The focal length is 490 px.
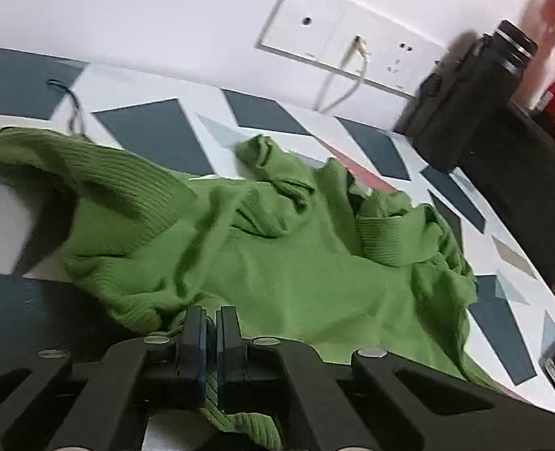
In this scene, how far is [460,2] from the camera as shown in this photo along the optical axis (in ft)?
1.978

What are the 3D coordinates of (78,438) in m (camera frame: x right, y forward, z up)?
(-0.028, 0.062, -0.031)

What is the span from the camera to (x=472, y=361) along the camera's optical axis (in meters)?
0.403

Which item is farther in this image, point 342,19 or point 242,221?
point 342,19

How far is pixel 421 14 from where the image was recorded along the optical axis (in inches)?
23.37

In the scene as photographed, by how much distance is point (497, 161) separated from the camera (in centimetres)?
73.3

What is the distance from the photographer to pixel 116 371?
0.085 meters

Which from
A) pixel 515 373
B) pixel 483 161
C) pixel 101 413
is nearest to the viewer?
pixel 101 413

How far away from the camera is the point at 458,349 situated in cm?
39.0

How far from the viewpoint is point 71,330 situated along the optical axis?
0.243m

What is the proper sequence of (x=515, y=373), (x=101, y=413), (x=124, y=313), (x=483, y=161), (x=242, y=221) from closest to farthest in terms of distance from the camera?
(x=101, y=413) < (x=124, y=313) < (x=242, y=221) < (x=515, y=373) < (x=483, y=161)

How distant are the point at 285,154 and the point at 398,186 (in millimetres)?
196

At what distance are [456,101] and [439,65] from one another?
6.4cm

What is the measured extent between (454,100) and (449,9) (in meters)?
0.131

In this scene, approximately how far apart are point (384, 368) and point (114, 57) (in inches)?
18.18

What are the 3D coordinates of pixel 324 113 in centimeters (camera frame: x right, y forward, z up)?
(6.5, 64.0, 14.9)

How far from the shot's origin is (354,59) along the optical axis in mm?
602

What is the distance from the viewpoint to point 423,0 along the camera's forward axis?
1.896ft

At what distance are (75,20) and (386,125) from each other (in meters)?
0.480

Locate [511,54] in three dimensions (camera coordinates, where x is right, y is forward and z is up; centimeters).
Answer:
(33.6, 59.9, 23.2)

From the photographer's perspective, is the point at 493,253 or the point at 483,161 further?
the point at 483,161

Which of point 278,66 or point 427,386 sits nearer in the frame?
point 427,386

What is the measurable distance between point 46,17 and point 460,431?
47.3cm
